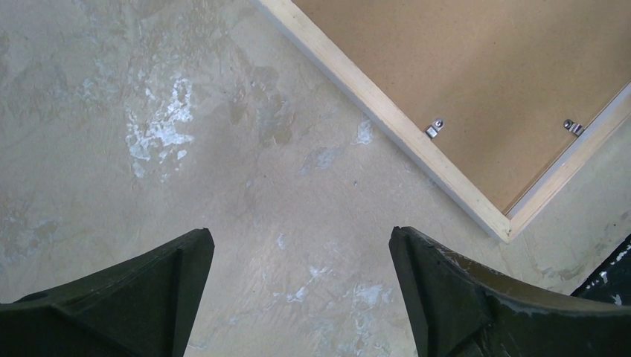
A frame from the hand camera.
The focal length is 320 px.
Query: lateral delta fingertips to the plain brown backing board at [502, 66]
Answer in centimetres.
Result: From here, 14.7 cm to the right.
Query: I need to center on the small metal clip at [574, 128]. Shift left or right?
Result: Confirmed: right.
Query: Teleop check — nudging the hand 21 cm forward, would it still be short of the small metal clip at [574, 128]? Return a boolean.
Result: False
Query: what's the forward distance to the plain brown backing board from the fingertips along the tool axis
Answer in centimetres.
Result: 14.5 cm forward.
